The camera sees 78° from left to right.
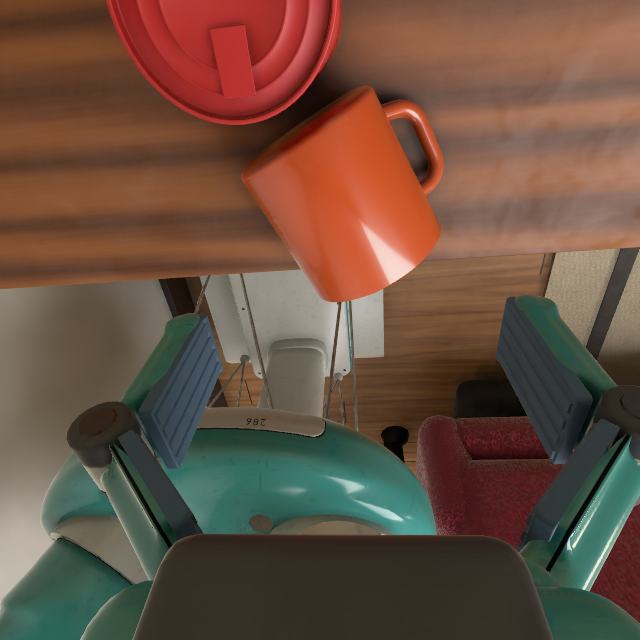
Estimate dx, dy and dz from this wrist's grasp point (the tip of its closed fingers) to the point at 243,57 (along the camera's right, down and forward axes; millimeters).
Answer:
(-42, -109, 23)

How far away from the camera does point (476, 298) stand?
1.259 m

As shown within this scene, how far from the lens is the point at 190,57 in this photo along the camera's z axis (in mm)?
161

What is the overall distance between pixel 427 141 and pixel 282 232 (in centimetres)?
12.6

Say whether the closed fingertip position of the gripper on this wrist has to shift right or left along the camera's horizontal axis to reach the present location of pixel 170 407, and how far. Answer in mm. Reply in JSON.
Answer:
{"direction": "left", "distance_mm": 52}

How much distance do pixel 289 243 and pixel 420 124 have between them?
0.126 m

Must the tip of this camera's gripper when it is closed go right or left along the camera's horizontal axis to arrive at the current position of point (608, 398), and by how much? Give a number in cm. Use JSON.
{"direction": "right", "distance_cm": 5.1}

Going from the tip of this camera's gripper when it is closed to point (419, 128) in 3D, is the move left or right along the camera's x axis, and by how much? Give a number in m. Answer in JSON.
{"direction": "right", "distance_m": 0.058}

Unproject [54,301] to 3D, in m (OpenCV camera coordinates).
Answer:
(-0.503, -0.035, 0.751)

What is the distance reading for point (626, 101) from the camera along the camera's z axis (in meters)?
0.269

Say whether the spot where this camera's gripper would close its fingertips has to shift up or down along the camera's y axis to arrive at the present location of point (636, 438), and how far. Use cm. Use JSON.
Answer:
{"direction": "down", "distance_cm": 1.9}

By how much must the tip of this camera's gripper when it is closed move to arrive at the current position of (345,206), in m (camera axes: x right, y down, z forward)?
(0.003, -0.068, 0.087)

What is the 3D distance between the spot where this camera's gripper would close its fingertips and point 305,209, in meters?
0.115

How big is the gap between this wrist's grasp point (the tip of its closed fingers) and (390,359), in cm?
131.7

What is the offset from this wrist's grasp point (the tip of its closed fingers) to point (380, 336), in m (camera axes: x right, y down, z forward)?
(0.168, 0.044, 1.038)

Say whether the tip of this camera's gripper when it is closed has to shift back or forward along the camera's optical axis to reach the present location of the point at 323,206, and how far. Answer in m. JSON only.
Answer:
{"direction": "forward", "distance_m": 0.087}

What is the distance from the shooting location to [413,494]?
47.0 cm

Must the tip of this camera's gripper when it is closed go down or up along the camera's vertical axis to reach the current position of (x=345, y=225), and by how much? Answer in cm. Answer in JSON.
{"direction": "up", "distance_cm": 5.9}

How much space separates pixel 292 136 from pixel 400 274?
10.3 cm

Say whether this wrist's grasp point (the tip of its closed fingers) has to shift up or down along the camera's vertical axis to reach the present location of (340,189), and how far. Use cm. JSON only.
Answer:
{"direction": "up", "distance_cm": 7.6}
